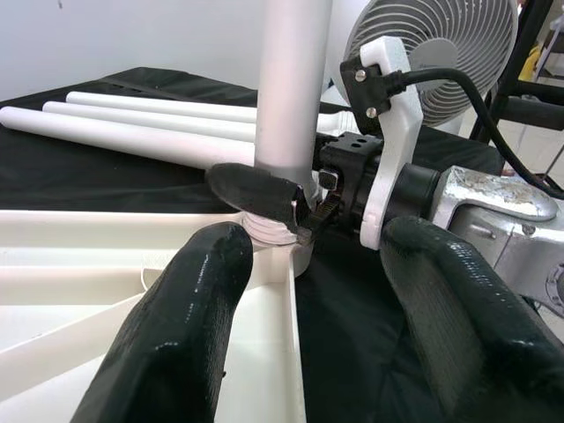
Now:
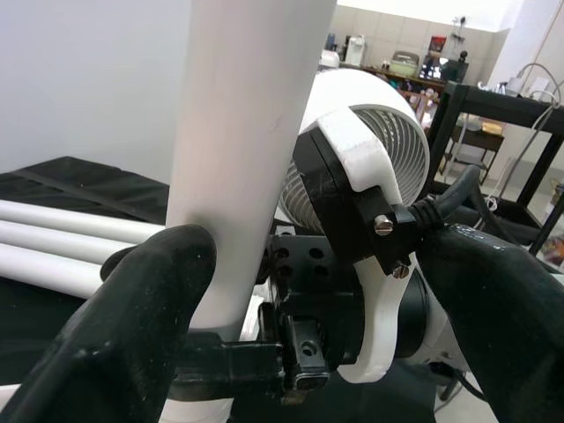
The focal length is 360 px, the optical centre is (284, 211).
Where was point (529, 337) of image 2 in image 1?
on the gripper
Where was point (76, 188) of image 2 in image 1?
[152, 89]
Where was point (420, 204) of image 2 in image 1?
on the gripper
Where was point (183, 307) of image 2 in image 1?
on the gripper
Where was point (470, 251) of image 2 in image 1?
on the gripper
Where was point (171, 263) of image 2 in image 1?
on the gripper
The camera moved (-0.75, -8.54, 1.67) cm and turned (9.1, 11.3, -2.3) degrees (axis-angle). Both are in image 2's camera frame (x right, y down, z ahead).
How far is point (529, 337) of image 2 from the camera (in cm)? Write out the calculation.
In image 1: it moves with the camera, so can't triangulate
Depth by eye ≈ 6.2 cm
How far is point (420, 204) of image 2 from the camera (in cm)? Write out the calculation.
In image 1: it moves with the camera, so can't triangulate
Depth by eye ≈ 9.9 cm
